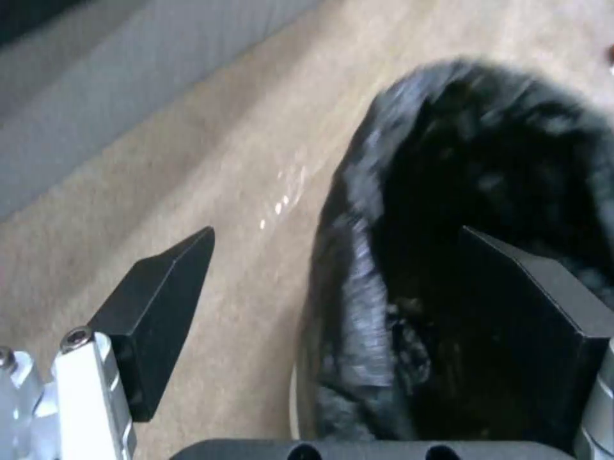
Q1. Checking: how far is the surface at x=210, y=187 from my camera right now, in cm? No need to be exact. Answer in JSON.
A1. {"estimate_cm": 42}

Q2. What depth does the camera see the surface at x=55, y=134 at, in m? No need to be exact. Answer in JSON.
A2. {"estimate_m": 0.35}

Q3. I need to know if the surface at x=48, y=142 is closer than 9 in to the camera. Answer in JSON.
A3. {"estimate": false}

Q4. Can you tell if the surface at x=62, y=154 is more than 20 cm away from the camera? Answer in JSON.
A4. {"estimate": true}

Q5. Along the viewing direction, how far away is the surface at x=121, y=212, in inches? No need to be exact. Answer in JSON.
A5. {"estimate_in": 15}

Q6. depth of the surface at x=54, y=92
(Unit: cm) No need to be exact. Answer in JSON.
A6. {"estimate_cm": 32}

